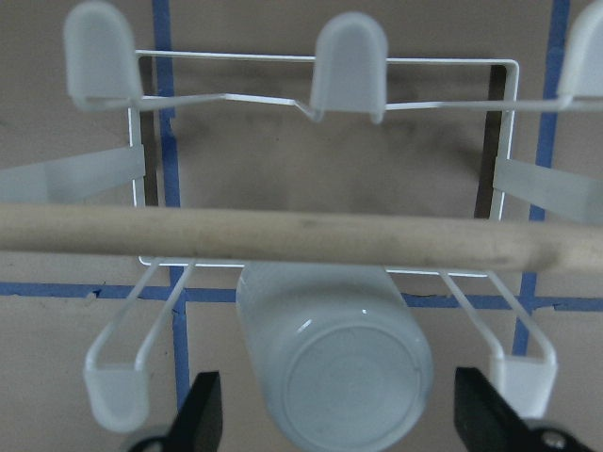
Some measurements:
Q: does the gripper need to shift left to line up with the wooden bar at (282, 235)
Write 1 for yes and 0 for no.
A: 1
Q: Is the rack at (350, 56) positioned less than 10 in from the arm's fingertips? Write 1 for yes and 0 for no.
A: 1
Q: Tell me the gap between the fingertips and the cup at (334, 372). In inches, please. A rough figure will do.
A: 1 in.
